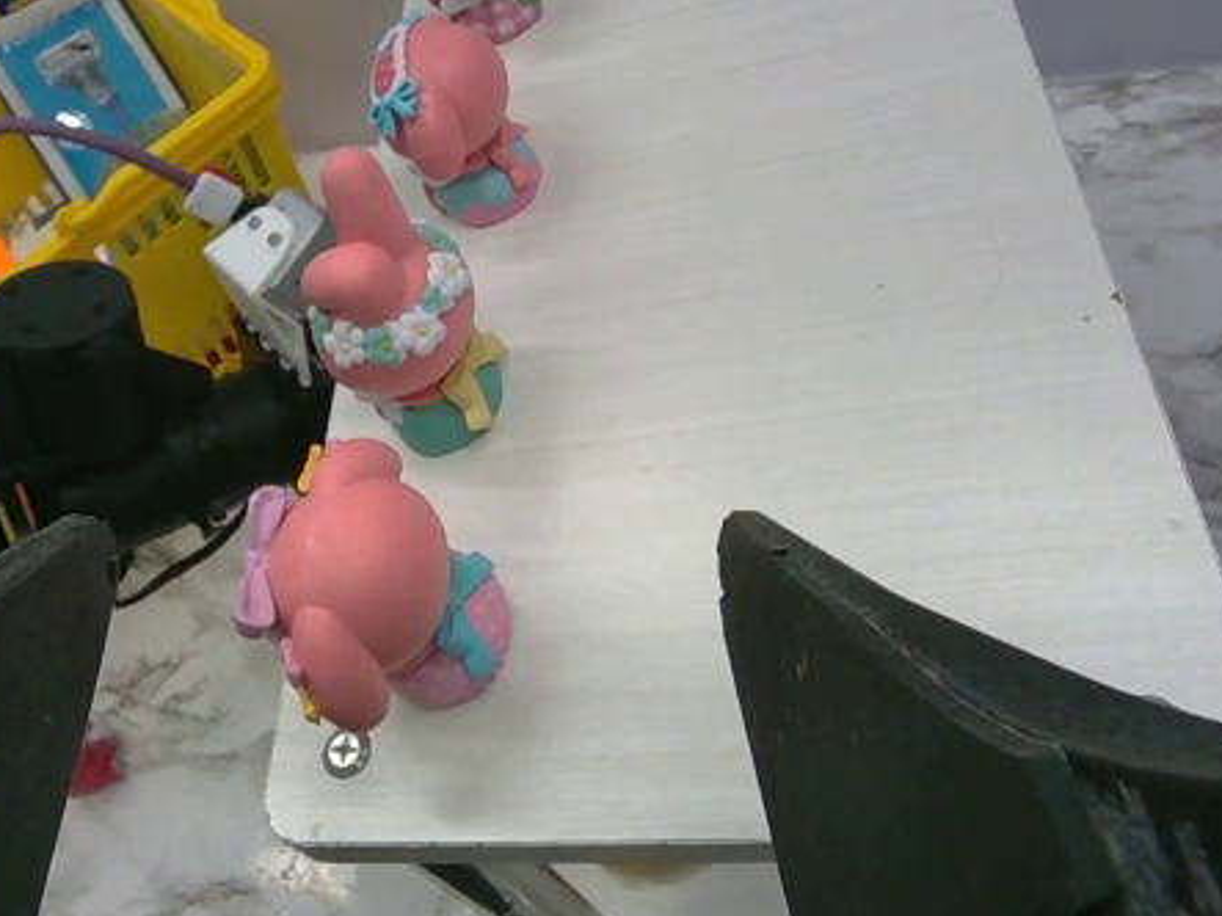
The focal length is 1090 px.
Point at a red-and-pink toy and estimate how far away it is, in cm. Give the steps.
Position in the image: (376, 613)
Edge pixels: (285, 662), (442, 531)
Size in the image = sqrt((442 - 285)^2 + (662 - 531)^2) = 204 px
True size ≈ 3.9 cm
Depth = focal length * true size / size in the image = 1090 * 3.9 / 204 = 20.8 cm
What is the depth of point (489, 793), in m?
0.23
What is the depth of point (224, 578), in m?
0.73
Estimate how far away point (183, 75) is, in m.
0.82
